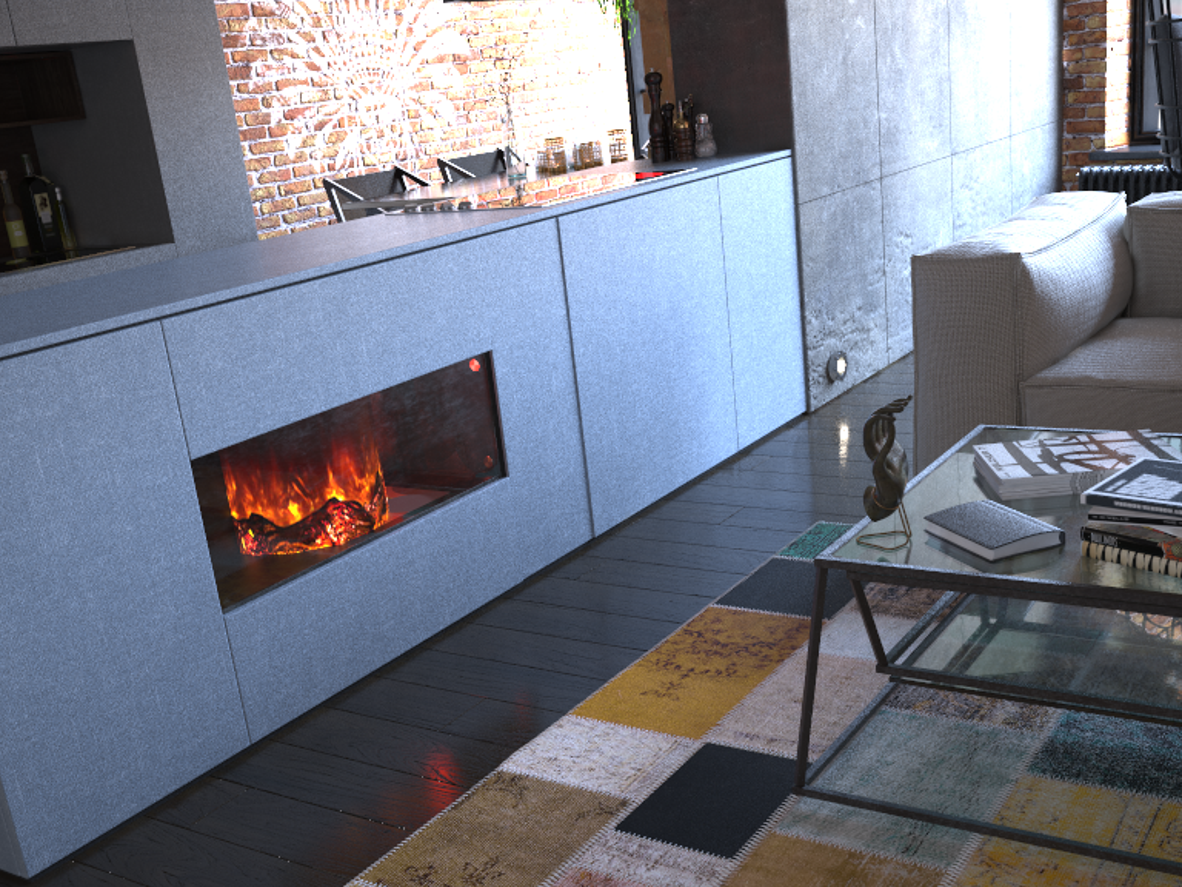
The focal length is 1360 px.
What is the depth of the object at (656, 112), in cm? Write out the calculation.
Edge pixels: (654, 70), (661, 162)
Physical size ≈ 28.7 cm
Apparent size = √((661 - 654)² + (162 - 70)²) = 92 px
Depth = focal length × physical size / apparent size = 1360 × 28.7 / 92 = 424.3 cm
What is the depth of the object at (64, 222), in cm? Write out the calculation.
Edge pixels: (56, 185), (72, 252)
Physical size ≈ 27.0 cm
Apparent size = √((72 - 56)² + (252 - 185)²) = 69 px
Depth = focal length × physical size / apparent size = 1360 × 27.0 / 69 = 532.2 cm
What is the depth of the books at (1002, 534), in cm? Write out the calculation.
Edge pixels: (924, 518), (1063, 542)
Physical size ≈ 21.2 cm
Apparent size = √((1063 - 924)² + (542 - 518)²) = 141 px
Depth = focal length × physical size / apparent size = 1360 × 21.2 / 141 = 204.5 cm
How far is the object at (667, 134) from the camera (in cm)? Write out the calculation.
Edge pixels: (667, 102), (669, 159)
Physical size ≈ 18.2 cm
Apparent size = √((669 - 667)² + (159 - 102)²) = 57 px
Depth = focal length × physical size / apparent size = 1360 × 18.2 / 57 = 434.2 cm
